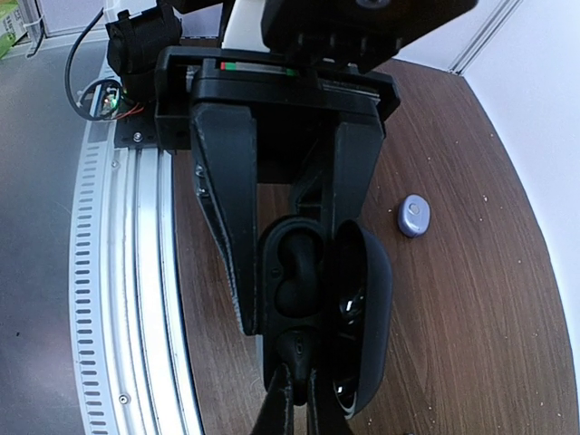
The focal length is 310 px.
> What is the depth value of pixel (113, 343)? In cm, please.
Approx. 26.4 cm.
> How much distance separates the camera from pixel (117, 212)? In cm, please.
Approx. 32.1 cm.
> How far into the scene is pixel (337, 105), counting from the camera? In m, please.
Approx. 0.107 m.
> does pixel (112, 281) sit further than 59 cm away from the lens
No.
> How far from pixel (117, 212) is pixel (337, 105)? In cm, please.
Approx. 31.2 cm.
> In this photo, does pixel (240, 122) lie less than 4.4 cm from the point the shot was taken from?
No.
